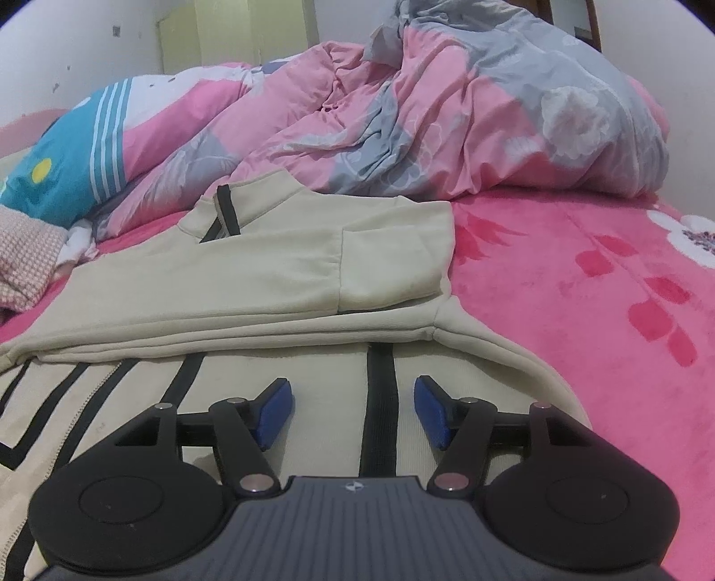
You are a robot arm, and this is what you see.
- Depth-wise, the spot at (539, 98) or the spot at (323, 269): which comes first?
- the spot at (323, 269)
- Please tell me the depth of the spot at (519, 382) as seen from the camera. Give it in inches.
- about 4.8 inches
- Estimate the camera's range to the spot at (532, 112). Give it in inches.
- about 12.9 inches
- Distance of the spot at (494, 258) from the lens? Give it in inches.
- about 10.0 inches
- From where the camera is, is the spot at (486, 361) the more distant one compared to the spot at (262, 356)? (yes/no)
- no
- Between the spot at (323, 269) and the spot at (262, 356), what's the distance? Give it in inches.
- about 3.4 inches
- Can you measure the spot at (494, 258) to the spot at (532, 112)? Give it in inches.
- about 9.7 inches
